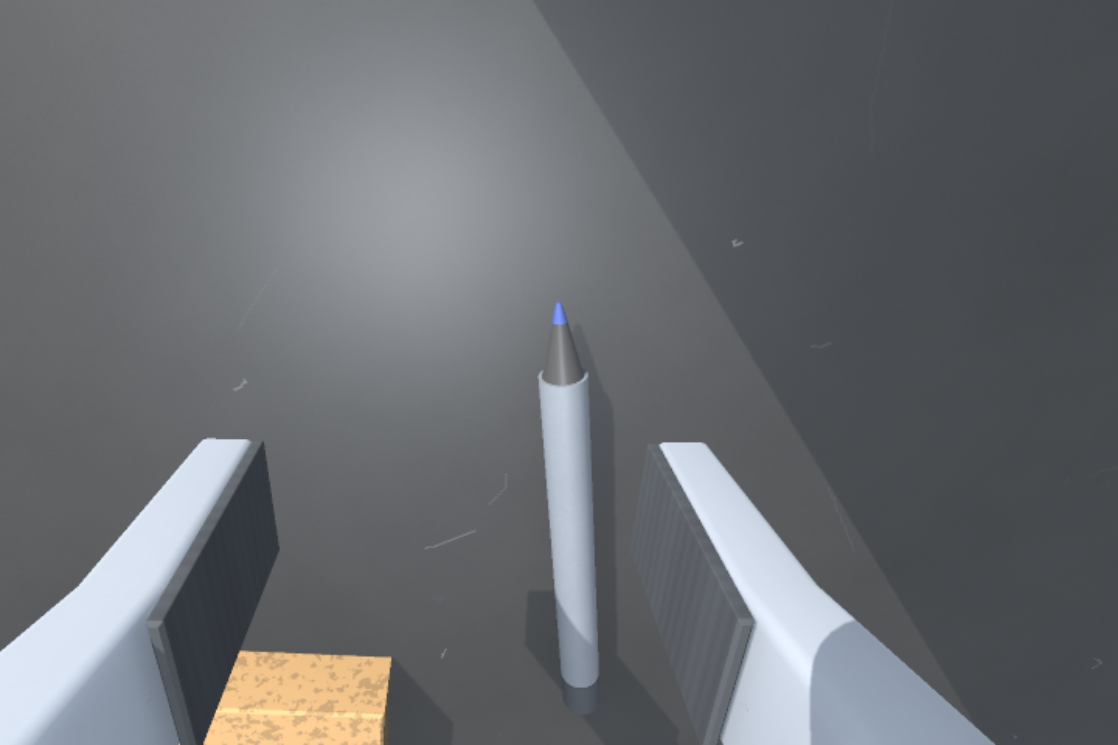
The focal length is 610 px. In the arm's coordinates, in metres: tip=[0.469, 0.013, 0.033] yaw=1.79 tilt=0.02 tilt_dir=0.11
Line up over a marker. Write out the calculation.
Marker: pixel (570, 512)
Spot straight below the gripper: (459, 349)
Error right in the picture ≈ 0.030 m
Error up in the picture ≈ -0.041 m
Picture right, in the arm's axes = (cos(yaw), sin(yaw)) = (cos(1.79), sin(1.79)) = (-0.217, 0.976)
Picture up, in the arm's axes = (-sin(yaw), cos(yaw)) = (-0.976, -0.217)
Move = error right × picture right + error up × picture up = 0.030 × (-0.217, 0.976) + (-0.041) × (-0.976, -0.217) = (0.034, 0.038) m
Goal = tip + move = (0.469, 0.013) + (0.034, 0.038) = (0.503, 0.051) m
Length of the move = √(0.034² + 0.038²) = 0.051 m
Lined up already (within 0.02 m)? 0.051 ≥ 0.02, so no
